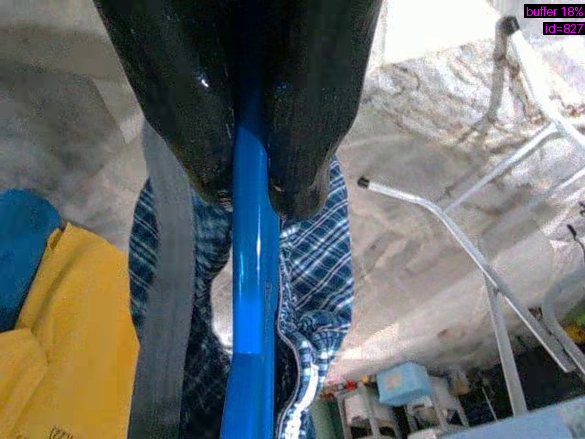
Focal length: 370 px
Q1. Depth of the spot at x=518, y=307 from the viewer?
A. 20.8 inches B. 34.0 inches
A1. B

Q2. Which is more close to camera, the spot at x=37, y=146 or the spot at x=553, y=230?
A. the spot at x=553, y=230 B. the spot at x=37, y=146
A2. B

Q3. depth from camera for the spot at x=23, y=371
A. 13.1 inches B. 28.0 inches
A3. B

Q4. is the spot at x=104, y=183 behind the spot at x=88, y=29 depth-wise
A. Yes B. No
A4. A

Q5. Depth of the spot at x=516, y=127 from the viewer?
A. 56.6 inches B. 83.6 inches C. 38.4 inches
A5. C

